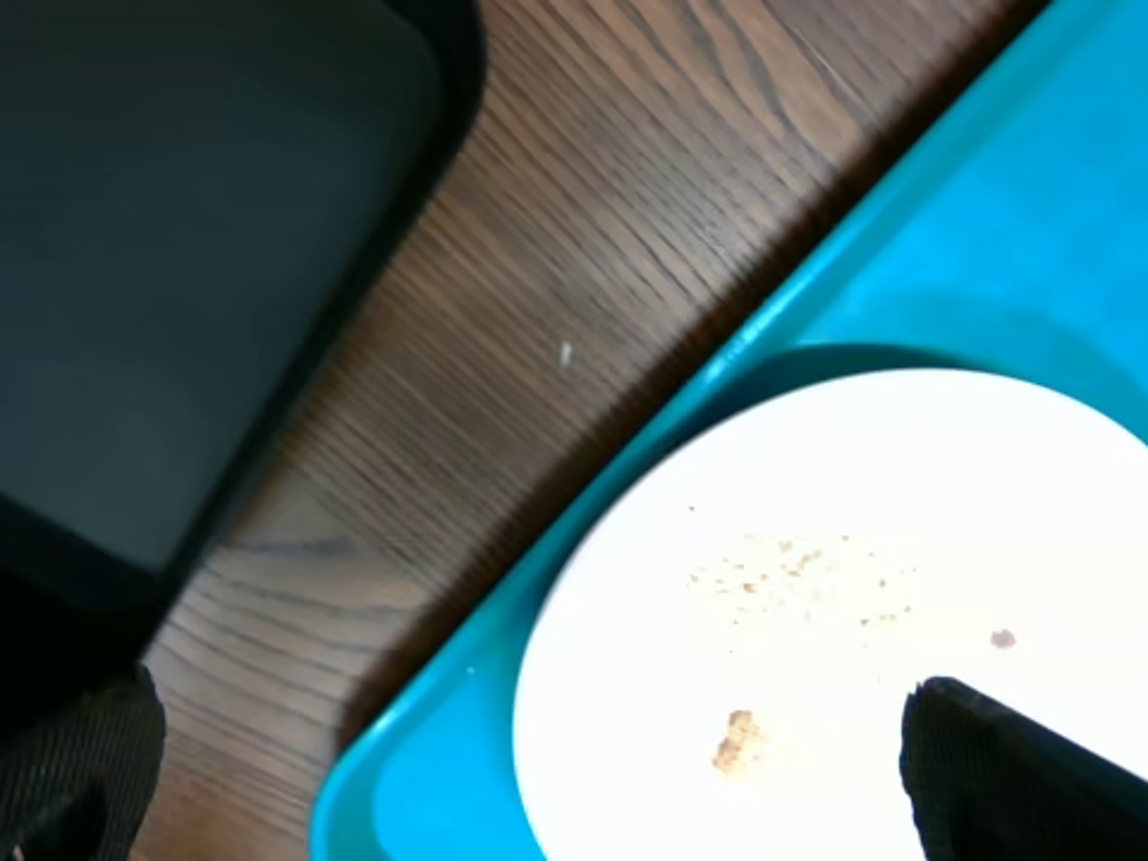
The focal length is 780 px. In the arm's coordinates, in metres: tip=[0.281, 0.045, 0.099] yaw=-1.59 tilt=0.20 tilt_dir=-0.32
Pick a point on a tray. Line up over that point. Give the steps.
Tray: at (1063, 254)
Spot straight below the gripper: (506, 454)
Offset right in the picture ≈ 0.136 m
Offset up in the picture ≈ 0.052 m
Picture right, in the arm's axes = (cos(yaw), sin(yaw)) = (cos(-1.59), sin(-1.59)) = (-0.019, -1.000)
Picture up, in the arm's axes = (-sin(yaw), cos(yaw)) = (1.000, -0.019)
Move = offset right × picture right + offset up × picture up = 0.136 × (-0.019, -1.000) + 0.052 × (1.000, -0.019) = (0.049, -0.137) m
New position = tip + move = (0.281, 0.045) + (0.049, -0.137) = (0.330, -0.092) m
Length of the move = √(0.049² + (-0.137)²) = 0.145 m
Already lined up (within 0.02 m)? 0.145 ≥ 0.02, so no
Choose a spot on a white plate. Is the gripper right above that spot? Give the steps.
White plate: at (1041, 589)
Spot straight below the gripper: (506, 454)
Offset right in the picture ≈ 0.145 m
Offset up in the picture ≈ -0.036 m
Picture right, in the arm's axes = (cos(yaw), sin(yaw)) = (cos(-1.59), sin(-1.59)) = (-0.019, -1.000)
Picture up, in the arm's axes = (-sin(yaw), cos(yaw)) = (1.000, -0.019)
Move = offset right × picture right + offset up × picture up = 0.145 × (-0.019, -1.000) + (-0.036) × (1.000, -0.019) = (-0.039, -0.144) m
New position = tip + move = (0.281, 0.045) + (-0.039, -0.144) = (0.242, -0.099) m
Length of the move = √((-0.039)² + (-0.144)²) = 0.149 m
Lined up (within 0.02 m)? 0.149 ≥ 0.02, so no
